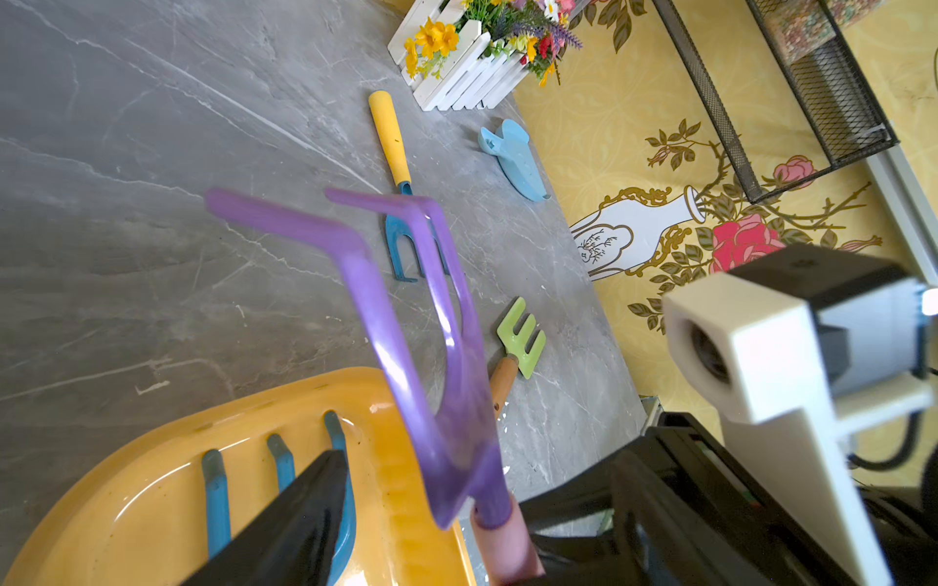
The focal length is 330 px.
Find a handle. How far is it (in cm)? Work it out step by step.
Location: (379, 100)
Edges: (377, 91), (402, 182)
Apparent size = sqrt((402 - 377)^2 + (182 - 91)^2) = 94 px
Physical size: about 10.1 cm
Depth = focal length * physical size / apparent size = 330 * 10.1 / 94 = 35.5 cm
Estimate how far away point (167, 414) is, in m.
0.179
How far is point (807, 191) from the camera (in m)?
0.492
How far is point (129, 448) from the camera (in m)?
0.122
